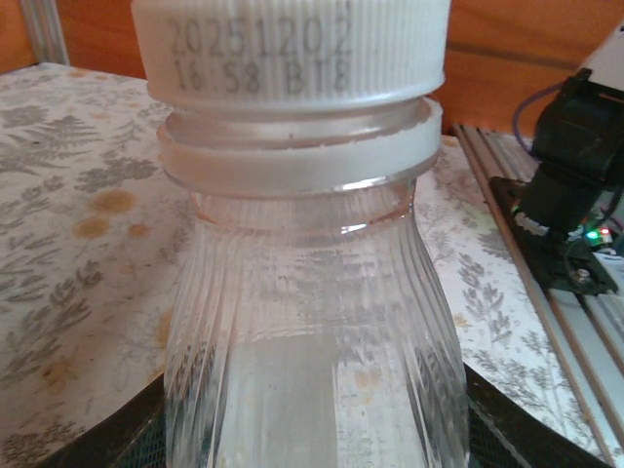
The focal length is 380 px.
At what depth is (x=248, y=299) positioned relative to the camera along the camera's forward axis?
0.07m

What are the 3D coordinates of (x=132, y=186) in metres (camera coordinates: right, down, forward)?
(-0.180, -0.046, 0.378)

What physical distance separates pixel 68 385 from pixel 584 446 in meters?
0.30

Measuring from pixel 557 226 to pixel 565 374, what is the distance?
0.17 metres

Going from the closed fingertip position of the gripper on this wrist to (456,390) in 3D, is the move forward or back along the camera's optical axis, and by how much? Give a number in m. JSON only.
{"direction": "back", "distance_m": 0.024}

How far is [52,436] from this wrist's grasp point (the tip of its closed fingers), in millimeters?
177

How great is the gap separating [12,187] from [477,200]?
1.607ft

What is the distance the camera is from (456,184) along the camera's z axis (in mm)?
482

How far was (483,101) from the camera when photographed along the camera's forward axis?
0.64 meters

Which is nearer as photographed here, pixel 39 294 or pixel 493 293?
pixel 39 294

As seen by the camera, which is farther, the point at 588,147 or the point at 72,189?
the point at 72,189

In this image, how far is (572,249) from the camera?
0.37 meters

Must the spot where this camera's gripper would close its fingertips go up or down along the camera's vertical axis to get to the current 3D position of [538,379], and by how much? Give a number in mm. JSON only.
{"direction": "down", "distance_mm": 68}

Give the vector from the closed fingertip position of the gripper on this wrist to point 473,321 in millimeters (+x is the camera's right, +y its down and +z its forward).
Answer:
(123, 36, 199)

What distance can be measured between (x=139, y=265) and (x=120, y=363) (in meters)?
0.09

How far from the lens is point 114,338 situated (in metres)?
0.24

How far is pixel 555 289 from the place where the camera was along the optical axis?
13.24 inches

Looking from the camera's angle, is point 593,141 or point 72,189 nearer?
point 593,141

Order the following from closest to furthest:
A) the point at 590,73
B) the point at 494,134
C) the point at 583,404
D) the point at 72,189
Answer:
the point at 583,404
the point at 590,73
the point at 72,189
the point at 494,134

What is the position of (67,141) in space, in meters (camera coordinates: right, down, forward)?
(-0.281, -0.105, 0.432)

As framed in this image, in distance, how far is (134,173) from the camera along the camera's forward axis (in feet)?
1.31

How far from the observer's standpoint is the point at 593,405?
0.25 m

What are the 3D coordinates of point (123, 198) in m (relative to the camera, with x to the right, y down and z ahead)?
(-0.180, -0.033, 0.359)

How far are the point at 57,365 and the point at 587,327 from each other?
0.38 m

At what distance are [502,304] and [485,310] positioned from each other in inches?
0.81

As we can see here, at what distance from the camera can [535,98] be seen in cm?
62.9

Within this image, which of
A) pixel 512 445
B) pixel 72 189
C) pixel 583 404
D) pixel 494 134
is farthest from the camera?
pixel 494 134
